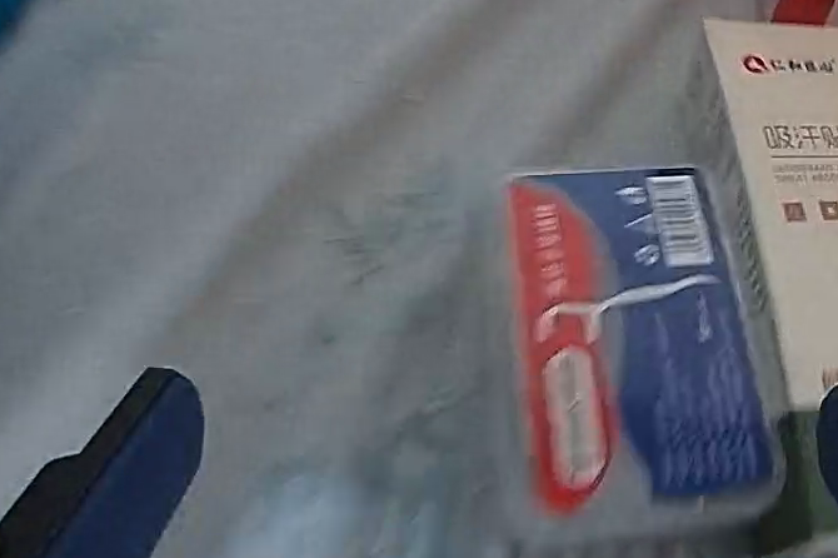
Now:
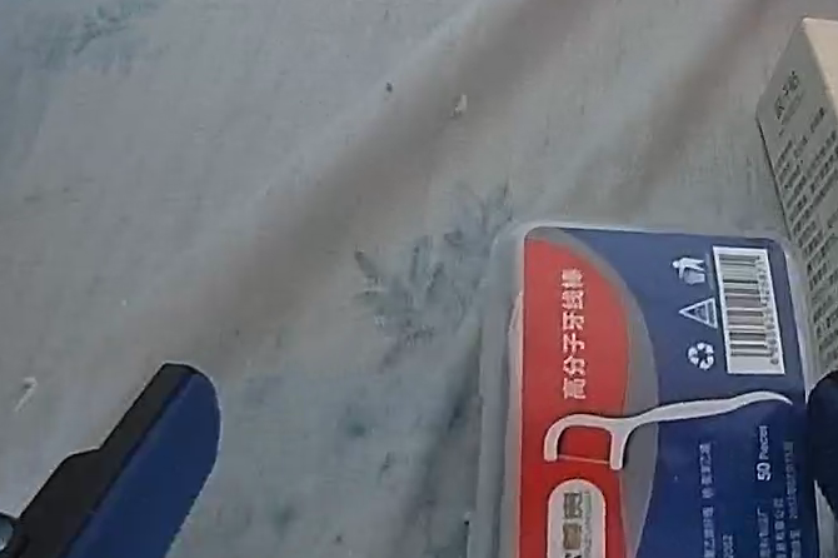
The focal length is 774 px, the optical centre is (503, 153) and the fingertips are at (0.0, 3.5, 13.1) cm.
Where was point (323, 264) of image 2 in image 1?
[301, 218]
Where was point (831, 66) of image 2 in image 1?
[723, 58]
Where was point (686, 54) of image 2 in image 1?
[610, 48]
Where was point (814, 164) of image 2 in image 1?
[712, 134]
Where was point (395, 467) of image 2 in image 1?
[362, 363]
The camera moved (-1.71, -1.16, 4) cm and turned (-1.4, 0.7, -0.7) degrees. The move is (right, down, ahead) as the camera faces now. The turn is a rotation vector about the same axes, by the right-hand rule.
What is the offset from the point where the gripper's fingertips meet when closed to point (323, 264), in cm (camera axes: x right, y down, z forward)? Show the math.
Match in image 1: (301, 218)
Lens distortion: small
Corrected for the turn = (301, 218) rotated by (1.4, -0.7, 0.7) degrees = (291, 197)
Shift in y = 197 − 264 = -67 px
Pixels from centre = 197 − 153 = 44 px
Depth = (focal length × move down − pixels from centre × move ahead) / shift = (774 × (-1.16) − 44 × 4) / (-67) = (-897.84 − 176) / (-67) = -1073.84 / (-67) = 16.0 cm
Right of the camera = (x − centre x) × depth / focal length = (323 − 503) × 16.0 / 774 = -3.7 cm
Down from the camera = (y − centre y) × depth / focal length = (264 − 153) × 16.0 / 774 = 2.3 cm
From the fingertips = (right, down, depth) − fingertips = (-3.7, 2.3, 16.0) − (0.0, 3.5, 13.1) = (-3.7, -1.2, 2.9) cm
If I closed now, would that point be between the fingertips? no
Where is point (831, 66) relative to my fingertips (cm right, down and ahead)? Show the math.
Match in image 1: (723, 58)
Lens distortion: too large to triangulate
Estimated depth ≈ 15.1 cm
Right of the camera ≈ 6.9 cm
Down from the camera ≈ -1.8 cm
From the fingertips = (right, down, depth) − fingertips = (6.9, -1.8, 15.1) − (0.0, 3.5, 13.1) = (6.9, -5.3, 2.0) cm
If I closed now, would that point be between the fingertips? no
